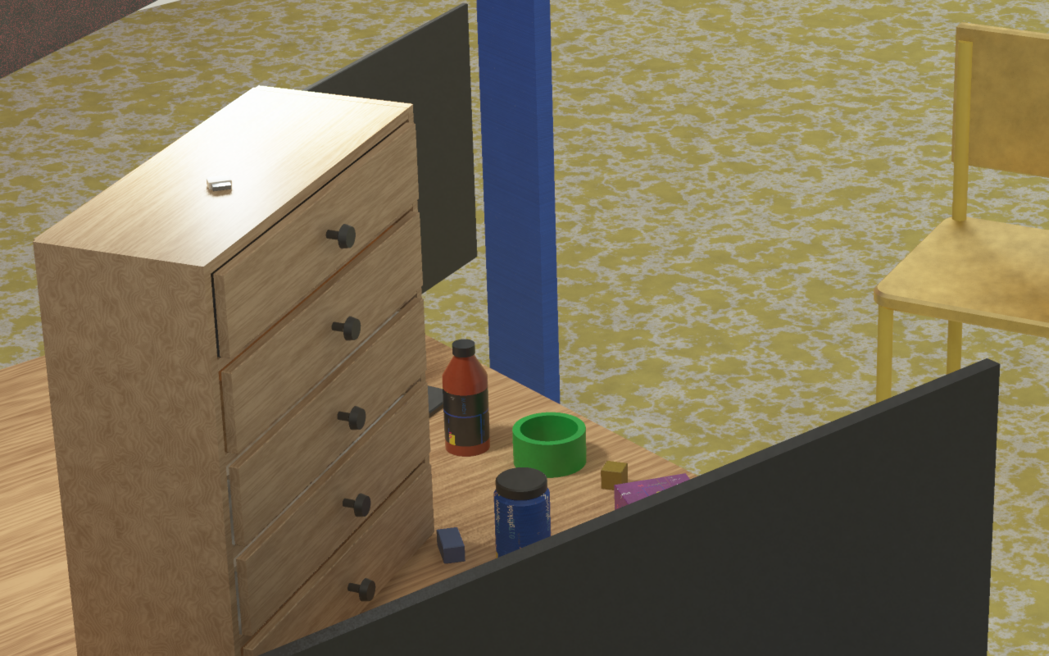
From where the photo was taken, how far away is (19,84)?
7.78m

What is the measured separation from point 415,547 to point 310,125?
1.824ft

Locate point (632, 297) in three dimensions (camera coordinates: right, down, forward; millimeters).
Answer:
(240, -68, 6370)

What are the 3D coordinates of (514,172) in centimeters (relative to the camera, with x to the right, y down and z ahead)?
(-1.9, -28.5, 524.9)

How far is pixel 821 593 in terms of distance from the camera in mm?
3137

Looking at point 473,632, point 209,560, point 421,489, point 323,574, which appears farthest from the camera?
point 421,489

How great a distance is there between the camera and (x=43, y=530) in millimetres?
3614

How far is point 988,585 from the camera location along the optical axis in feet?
10.91

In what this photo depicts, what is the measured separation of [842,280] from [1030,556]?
130.3 centimetres

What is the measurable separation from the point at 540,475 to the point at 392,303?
0.946 feet

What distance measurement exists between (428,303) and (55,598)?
2960 millimetres

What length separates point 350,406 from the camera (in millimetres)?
3267

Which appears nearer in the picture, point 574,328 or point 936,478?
point 936,478

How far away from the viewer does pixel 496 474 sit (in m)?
3.72

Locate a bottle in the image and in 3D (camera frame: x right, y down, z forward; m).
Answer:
(465,403), at (-0.076, 0.098, 3.734)

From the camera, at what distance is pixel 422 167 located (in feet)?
12.76

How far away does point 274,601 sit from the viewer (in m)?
3.15

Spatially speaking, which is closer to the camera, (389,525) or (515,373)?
(389,525)
